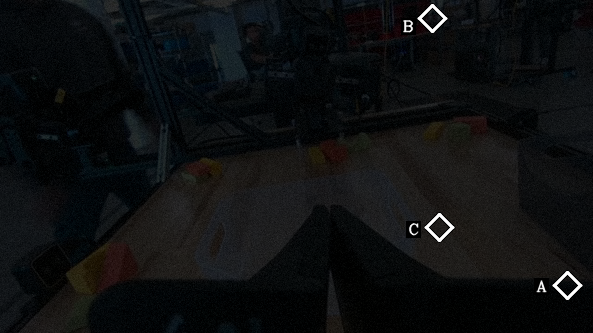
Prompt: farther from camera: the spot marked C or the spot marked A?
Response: the spot marked C

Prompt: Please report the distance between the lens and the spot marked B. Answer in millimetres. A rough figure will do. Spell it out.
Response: four thousand five hundred thirty-seven millimetres

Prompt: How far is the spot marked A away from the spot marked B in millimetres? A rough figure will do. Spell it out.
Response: five thousand four hundred thirty-eight millimetres

